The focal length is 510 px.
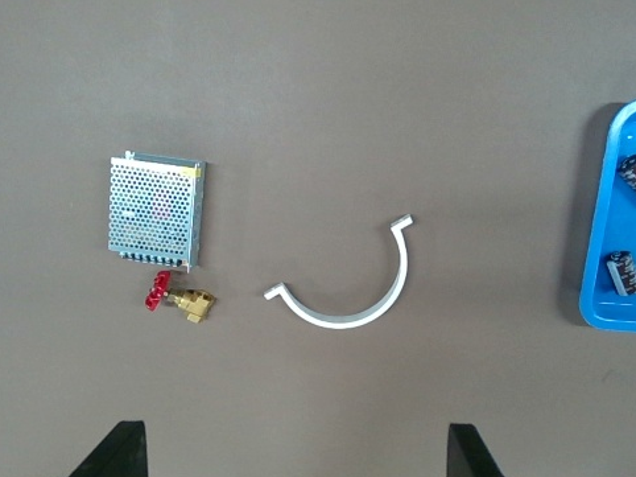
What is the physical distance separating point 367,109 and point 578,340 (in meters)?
0.386

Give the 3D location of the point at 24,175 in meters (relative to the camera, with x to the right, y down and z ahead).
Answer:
(-0.360, -0.078, 0.635)

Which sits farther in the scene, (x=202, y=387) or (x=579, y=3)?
(x=202, y=387)

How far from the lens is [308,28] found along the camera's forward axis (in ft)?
1.902

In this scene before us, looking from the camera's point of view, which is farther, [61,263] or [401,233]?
[61,263]

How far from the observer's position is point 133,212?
599 mm

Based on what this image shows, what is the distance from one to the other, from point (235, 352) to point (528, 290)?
0.376 metres

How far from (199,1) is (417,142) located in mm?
291

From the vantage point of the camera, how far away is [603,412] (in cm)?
64.1

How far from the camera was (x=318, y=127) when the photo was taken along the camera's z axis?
60.0cm

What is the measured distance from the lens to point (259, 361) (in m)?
0.660

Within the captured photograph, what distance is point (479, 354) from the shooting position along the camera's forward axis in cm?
63.7

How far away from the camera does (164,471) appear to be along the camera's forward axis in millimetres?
701

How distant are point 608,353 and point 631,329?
2.14 inches

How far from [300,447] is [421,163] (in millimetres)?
405

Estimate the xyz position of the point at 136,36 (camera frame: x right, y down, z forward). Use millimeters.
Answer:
(-207, -230, 595)

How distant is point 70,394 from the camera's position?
0.688 metres

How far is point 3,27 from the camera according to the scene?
1.979 ft

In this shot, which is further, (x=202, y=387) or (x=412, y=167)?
(x=202, y=387)

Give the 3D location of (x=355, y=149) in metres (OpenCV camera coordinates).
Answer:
(0.044, -0.103, 0.601)

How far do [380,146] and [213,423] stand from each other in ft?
1.391
